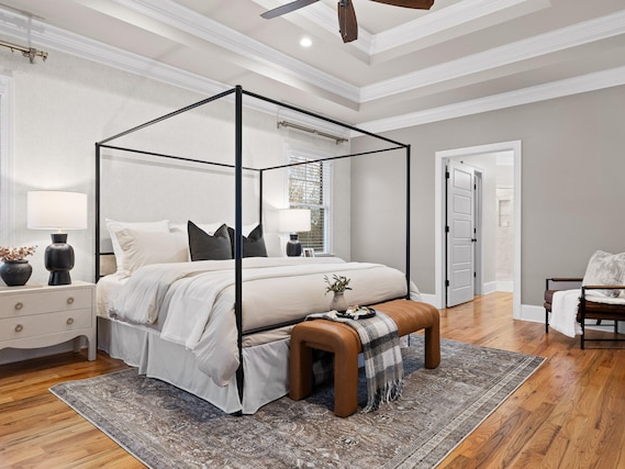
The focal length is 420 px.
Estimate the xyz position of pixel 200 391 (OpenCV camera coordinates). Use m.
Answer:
(-0.67, 0.94, 2.52)

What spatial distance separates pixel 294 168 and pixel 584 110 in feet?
11.3

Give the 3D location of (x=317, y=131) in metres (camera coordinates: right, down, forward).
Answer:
(0.08, -1.45, 5.87)

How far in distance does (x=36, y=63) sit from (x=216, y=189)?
77.1 inches

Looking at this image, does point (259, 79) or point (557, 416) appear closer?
point (557, 416)

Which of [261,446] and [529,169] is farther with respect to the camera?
[529,169]

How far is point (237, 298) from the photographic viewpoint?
2.29m

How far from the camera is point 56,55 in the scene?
139 inches

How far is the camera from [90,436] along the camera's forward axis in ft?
6.92

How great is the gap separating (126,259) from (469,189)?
4.85 meters

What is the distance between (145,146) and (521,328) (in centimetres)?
430

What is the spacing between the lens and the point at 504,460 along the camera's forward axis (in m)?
1.87

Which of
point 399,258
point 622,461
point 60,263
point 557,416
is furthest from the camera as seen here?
point 399,258

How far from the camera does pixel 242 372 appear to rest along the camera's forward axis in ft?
7.57

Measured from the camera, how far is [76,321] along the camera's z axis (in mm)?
3225

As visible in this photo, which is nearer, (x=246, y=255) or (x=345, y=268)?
(x=345, y=268)

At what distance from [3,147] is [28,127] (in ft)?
0.78

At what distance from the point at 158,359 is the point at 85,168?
1.91 metres

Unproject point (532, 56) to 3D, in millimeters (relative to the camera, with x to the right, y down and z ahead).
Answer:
(2164, -1752, 4073)

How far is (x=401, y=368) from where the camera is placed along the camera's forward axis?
2.59 meters

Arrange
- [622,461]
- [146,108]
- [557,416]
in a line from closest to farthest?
1. [622,461]
2. [557,416]
3. [146,108]

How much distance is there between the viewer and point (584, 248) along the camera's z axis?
440cm

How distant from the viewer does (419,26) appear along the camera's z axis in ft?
13.6
